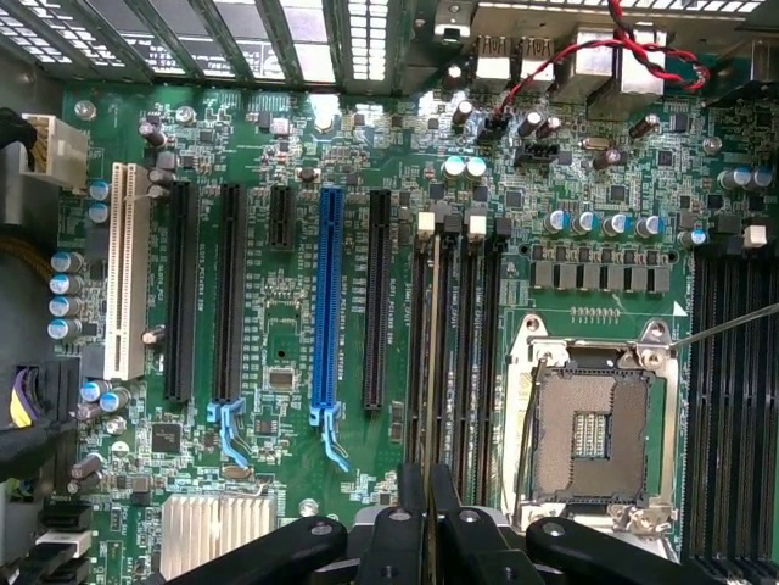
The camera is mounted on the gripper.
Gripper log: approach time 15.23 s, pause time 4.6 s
- Teleop here, how wide is the empty cpu socket at x=593, y=429 so I can set the jaws in mm? Return JSON.
- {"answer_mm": 48}
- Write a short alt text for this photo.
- Robot gripper above a green motherboard
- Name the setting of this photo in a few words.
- Inside an open computer case
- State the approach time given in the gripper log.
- 15.23 s
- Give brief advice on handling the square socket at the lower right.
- Don't touch its delicate contacts
